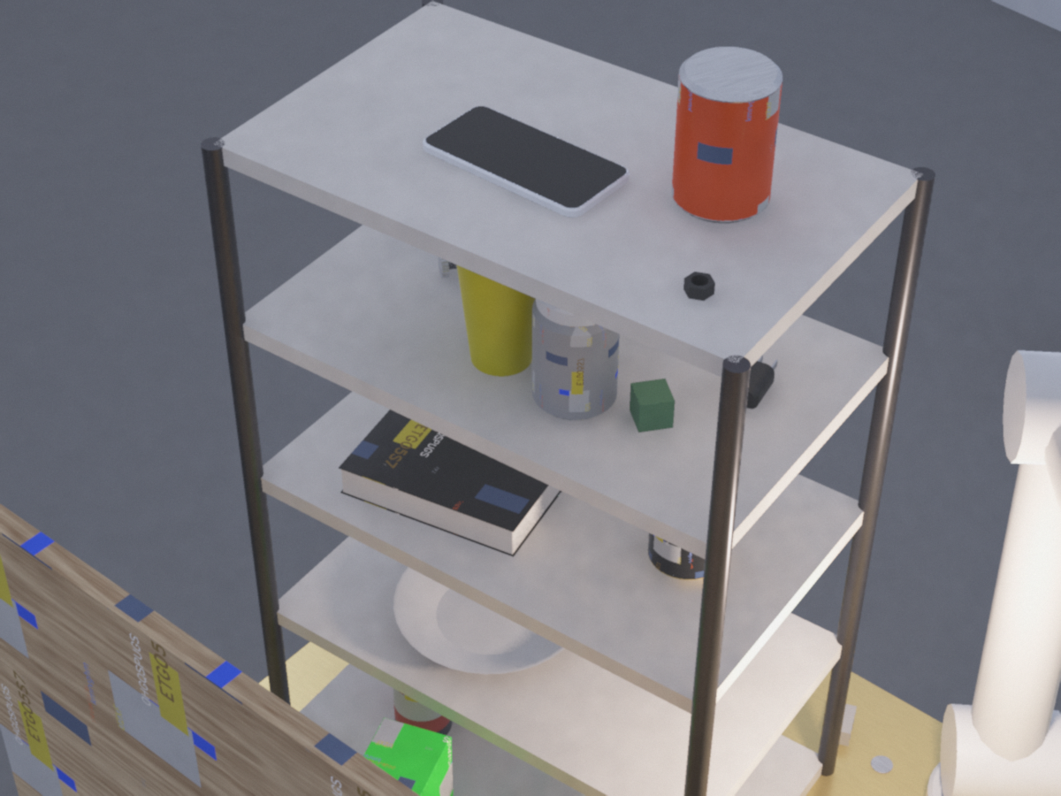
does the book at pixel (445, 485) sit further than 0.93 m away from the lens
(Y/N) Y
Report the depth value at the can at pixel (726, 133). Roughly 1.34 m
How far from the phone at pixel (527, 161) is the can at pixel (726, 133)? Roughly 0.17 m
